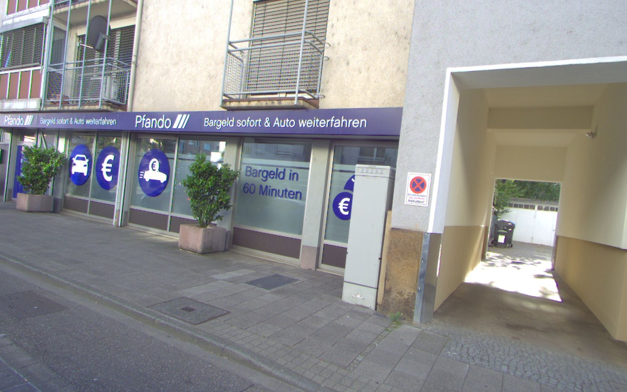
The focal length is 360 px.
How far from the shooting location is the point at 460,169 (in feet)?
19.4

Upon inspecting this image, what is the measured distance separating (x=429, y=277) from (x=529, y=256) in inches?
600

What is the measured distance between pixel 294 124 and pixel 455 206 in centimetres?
315

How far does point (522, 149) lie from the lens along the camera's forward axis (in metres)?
13.0

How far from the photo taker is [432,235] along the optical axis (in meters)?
4.50

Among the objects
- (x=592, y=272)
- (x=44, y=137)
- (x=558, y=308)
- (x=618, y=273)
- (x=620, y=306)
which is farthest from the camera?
(x=44, y=137)

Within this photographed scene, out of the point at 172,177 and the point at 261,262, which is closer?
the point at 261,262

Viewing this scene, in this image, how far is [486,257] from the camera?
13469mm

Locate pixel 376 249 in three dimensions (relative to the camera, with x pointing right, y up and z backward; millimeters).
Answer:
(852, -694, -4853)

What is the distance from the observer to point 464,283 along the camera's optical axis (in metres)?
7.64

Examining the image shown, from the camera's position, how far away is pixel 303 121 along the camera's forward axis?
6644mm

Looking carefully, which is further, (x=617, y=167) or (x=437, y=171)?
(x=617, y=167)

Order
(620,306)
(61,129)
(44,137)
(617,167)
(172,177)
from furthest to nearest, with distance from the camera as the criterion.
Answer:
(44,137)
(61,129)
(172,177)
(617,167)
(620,306)

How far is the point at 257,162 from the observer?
830cm

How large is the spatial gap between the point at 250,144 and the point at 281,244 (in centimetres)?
240

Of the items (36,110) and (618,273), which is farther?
(36,110)

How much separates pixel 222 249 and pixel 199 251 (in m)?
0.57

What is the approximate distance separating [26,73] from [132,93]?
15.1 feet

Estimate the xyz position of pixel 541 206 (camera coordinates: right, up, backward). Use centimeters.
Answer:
(1631, -76, -2550)

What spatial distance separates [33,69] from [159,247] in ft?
26.5

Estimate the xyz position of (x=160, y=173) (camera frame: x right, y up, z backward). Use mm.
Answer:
(-3872, 543, -9321)

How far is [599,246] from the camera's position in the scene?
21.4 ft

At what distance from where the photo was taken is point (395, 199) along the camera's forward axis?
16.5 ft
